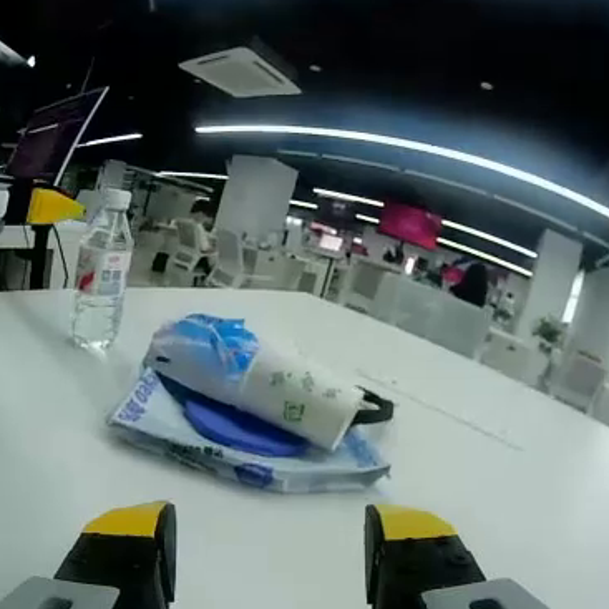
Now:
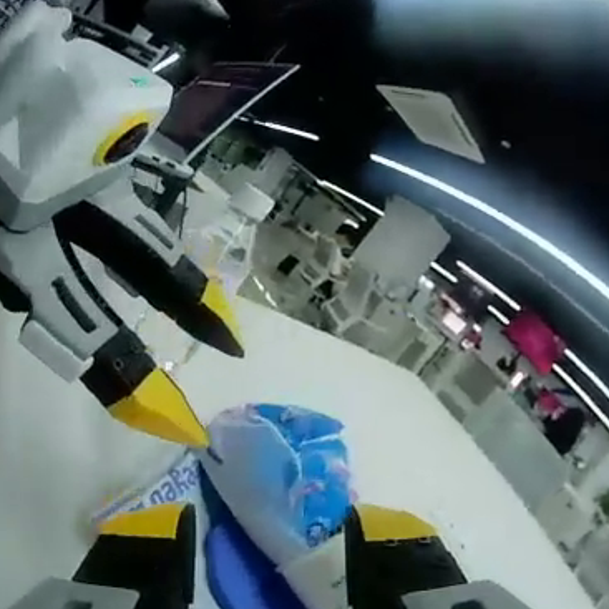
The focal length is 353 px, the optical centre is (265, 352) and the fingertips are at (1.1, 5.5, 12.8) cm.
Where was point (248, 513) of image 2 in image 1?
[202, 381]
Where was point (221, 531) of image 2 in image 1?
[191, 403]
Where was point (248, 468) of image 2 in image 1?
[188, 353]
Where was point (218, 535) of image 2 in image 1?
[190, 405]
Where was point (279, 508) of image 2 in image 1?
[220, 367]
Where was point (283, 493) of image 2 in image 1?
[216, 355]
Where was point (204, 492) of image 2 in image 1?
[167, 386]
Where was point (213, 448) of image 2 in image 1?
[159, 356]
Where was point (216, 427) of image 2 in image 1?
[155, 345]
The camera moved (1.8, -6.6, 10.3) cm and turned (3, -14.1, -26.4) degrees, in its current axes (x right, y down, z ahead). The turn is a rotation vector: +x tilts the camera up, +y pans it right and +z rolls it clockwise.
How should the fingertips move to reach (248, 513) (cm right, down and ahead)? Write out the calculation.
Same point in image 1: (202, 381)
Lens distortion: too large to triangulate
Estimated depth ~ 19.3 cm
Right of the camera ~ -1.0 cm
Down from the camera ~ 9.5 cm
From the fingertips = (right, down, depth) - fingertips = (-1.0, 9.5, 19.3) - (1.1, 5.5, 12.8) = (-2.1, 4.0, 6.5) cm
If I closed now, would that point be between the fingertips? no
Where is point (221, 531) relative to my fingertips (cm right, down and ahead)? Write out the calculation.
Same point in image 1: (191, 403)
Lens distortion: too large to triangulate
Estimated depth ~ 19.0 cm
Right of the camera ~ -2.6 cm
Down from the camera ~ 10.7 cm
From the fingertips = (right, down, depth) - fingertips = (-2.6, 10.7, 19.0) - (1.1, 5.5, 12.8) = (-3.7, 5.2, 6.2) cm
If I closed now, would that point be between the fingertips? no
